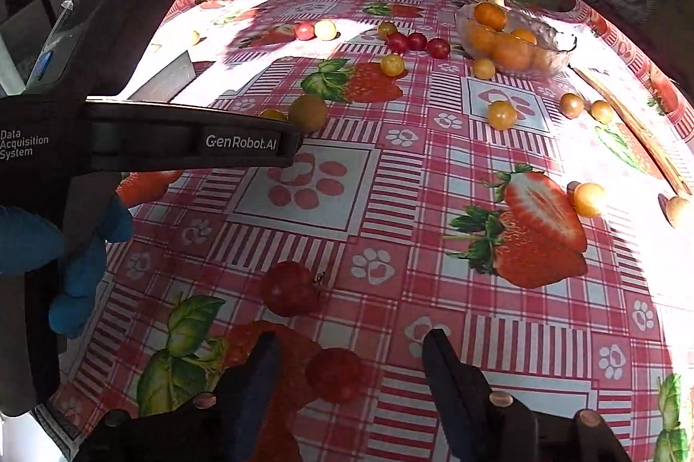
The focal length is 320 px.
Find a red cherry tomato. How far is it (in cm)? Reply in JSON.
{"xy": [334, 373], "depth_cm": 11.8}
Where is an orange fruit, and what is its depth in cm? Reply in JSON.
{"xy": [490, 14], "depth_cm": 23.4}
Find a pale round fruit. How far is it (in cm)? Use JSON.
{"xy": [308, 111], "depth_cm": 18.3}
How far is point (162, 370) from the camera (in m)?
0.121
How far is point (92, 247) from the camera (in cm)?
9.8
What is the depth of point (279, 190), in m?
0.172
